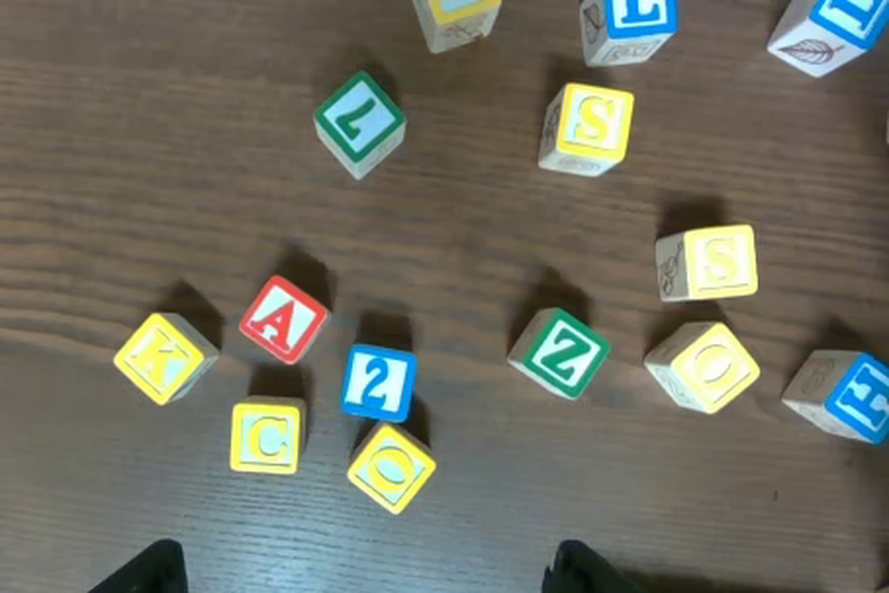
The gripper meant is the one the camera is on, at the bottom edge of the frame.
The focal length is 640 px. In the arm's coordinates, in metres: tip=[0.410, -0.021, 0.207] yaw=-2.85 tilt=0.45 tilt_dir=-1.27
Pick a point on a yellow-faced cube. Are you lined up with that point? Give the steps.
Yellow-faced cube: at (392, 466)
Where the gripper would land: (359, 419)
Error right in the picture ≈ 0.015 m
Error up in the picture ≈ -0.017 m
Picture right, in the arm's axes = (cos(yaw), sin(yaw)) = (cos(-2.85), sin(-2.85)) = (-0.958, -0.287)
Picture up, in the arm's axes = (-sin(yaw), cos(yaw)) = (0.287, -0.958)
Move = error right * picture right + error up * picture up = 0.015 * (-0.958, -0.287) + (-0.017) * (0.287, -0.958) = (-0.019, 0.012) m
Goal = tip + move = (0.410, -0.021) + (-0.019, 0.012) = (0.391, -0.009) m
Length of the move = sqrt((-0.019)^2 + 0.012^2) = 0.022 m
Lined up (within 0.02 m)? 0.022 >= 0.02, so no
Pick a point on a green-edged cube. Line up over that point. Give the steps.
Green-edged cube: at (559, 353)
Where the gripper would land: (359, 419)
Error right in the picture ≈ 0.086 m
Error up in the picture ≈ 0.034 m
Picture right, in the arm's axes = (cos(yaw), sin(yaw)) = (cos(-2.85), sin(-2.85)) = (-0.958, -0.287)
Picture up, in the arm's axes = (-sin(yaw), cos(yaw)) = (0.287, -0.958)
Move = error right * picture right + error up * picture up = 0.086 * (-0.958, -0.287) + 0.034 * (0.287, -0.958) = (-0.073, -0.057) m
Goal = tip + move = (0.410, -0.021) + (-0.073, -0.057) = (0.337, -0.078) m
Length of the move = sqrt((-0.073)^2 + (-0.057)^2) = 0.093 m
Lined up already (within 0.02 m)? 0.093 >= 0.02, so no
